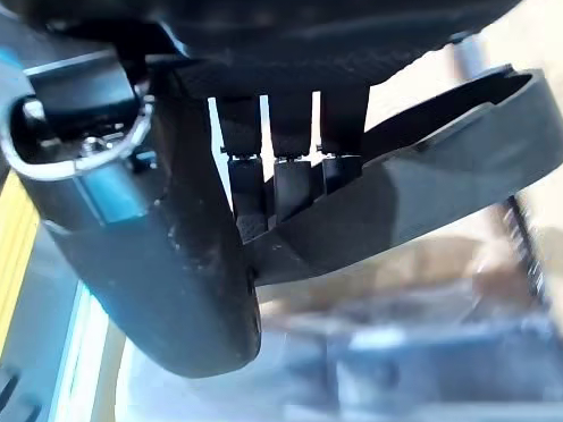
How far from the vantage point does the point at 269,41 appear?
2.10 inches

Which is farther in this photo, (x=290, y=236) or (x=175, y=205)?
(x=290, y=236)

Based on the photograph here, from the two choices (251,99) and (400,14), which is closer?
(400,14)

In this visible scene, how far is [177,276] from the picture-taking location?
0.225ft

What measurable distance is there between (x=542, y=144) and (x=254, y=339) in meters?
0.089

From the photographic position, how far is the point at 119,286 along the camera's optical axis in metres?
0.068

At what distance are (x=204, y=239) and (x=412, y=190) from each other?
56mm

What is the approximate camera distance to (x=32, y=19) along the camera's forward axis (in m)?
0.047

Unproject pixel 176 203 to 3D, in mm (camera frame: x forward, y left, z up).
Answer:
(60, 19, 1)

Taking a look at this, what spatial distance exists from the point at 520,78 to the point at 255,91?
0.070 metres

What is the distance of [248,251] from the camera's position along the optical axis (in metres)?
0.106

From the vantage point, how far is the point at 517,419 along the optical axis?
178 mm

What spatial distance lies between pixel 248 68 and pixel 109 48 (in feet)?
0.074

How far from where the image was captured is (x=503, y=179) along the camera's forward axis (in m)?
0.089

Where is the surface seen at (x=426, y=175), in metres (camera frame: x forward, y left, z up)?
(0.090, -0.036, 0.009)

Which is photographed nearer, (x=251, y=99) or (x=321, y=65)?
(x=321, y=65)

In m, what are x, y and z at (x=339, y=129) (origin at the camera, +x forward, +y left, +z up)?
(0.110, -0.018, 0.026)

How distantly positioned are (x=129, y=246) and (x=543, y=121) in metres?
0.094

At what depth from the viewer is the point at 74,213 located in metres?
0.056

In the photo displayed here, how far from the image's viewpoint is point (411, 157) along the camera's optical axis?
8.9cm
